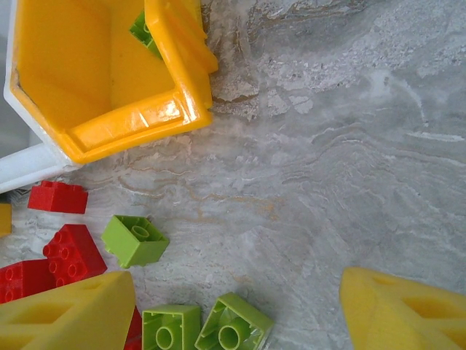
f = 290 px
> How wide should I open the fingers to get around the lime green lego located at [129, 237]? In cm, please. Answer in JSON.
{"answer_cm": 4.2}
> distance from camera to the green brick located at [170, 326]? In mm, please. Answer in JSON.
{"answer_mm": 173}
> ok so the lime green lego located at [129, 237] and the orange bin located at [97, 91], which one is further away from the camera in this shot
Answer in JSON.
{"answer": "orange bin"}
